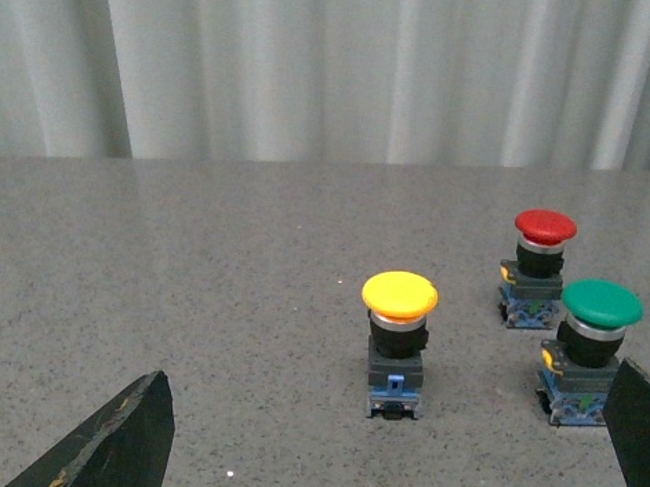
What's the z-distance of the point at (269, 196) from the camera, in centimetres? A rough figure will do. 59 centimetres
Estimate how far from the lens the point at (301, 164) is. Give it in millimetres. 690 millimetres
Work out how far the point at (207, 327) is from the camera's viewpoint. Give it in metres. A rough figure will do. 0.38 metres
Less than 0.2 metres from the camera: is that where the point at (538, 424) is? nope
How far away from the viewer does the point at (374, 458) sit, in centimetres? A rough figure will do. 28 centimetres
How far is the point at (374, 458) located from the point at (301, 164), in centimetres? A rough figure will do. 47 centimetres
